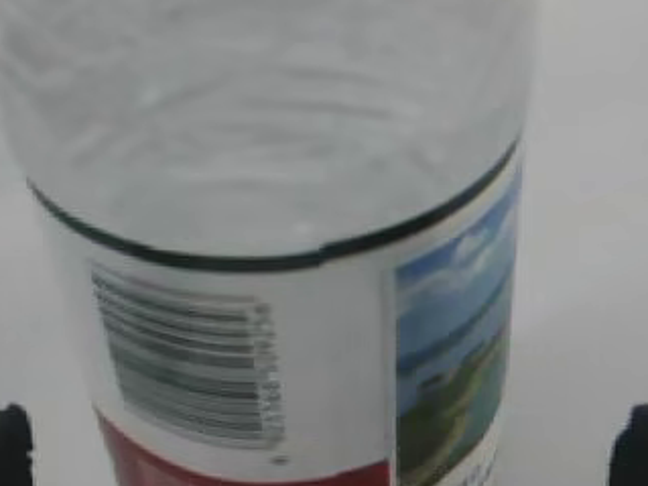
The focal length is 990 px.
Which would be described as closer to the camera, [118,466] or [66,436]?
[118,466]

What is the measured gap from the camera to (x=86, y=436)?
23.9 centimetres

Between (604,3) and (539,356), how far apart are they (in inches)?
8.10

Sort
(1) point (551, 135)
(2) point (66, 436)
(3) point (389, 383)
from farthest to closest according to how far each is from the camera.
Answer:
(1) point (551, 135) → (2) point (66, 436) → (3) point (389, 383)

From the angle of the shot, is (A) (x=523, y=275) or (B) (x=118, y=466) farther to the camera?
(A) (x=523, y=275)

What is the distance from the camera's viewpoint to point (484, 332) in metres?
0.123

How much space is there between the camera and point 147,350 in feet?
0.365

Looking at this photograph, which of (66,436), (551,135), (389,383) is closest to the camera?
(389,383)

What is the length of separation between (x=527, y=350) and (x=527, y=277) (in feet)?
0.095

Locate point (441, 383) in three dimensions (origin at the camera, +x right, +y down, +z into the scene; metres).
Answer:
(0.014, 0.017, 0.119)

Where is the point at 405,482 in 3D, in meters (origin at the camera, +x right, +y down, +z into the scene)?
(0.010, 0.030, 0.126)

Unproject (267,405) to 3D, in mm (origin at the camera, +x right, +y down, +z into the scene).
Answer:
(-6, 18, 112)

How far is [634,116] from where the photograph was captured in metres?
0.341

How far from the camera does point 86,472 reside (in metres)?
0.231

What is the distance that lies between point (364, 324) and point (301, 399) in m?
0.012

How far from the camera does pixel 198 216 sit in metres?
0.099

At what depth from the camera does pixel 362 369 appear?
4.36 inches

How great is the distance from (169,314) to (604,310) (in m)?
0.187

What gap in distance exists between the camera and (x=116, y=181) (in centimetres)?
10.2

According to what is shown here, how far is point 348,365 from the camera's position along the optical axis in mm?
109

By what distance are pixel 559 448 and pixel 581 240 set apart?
7.8cm

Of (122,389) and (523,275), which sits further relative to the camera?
(523,275)

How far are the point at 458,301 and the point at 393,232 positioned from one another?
1.6 cm
